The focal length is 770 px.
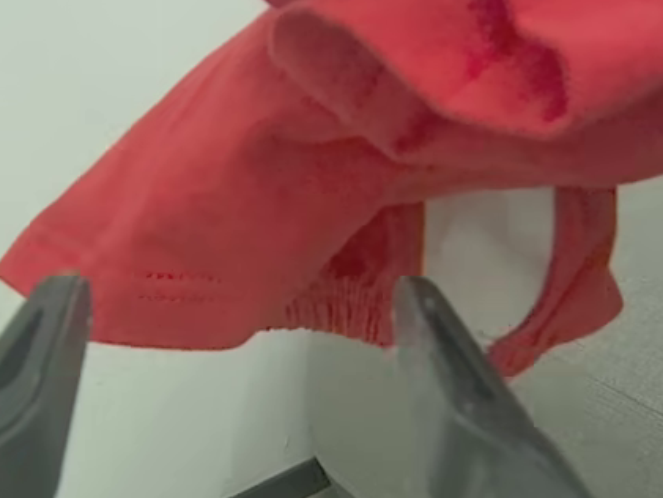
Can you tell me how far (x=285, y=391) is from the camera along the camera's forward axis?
813mm

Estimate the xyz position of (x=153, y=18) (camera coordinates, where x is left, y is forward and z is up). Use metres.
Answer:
(0.138, 0.591, 0.180)

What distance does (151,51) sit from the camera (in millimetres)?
599

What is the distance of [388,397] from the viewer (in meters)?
0.65

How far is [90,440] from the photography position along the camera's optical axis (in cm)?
67.3

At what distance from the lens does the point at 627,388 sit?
1.696 feet

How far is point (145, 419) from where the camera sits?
0.71 m

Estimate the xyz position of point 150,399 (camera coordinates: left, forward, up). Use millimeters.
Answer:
(169, 703, -142)

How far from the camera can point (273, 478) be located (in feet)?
2.77

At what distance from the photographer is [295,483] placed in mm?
859

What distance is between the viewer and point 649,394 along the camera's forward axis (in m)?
0.51
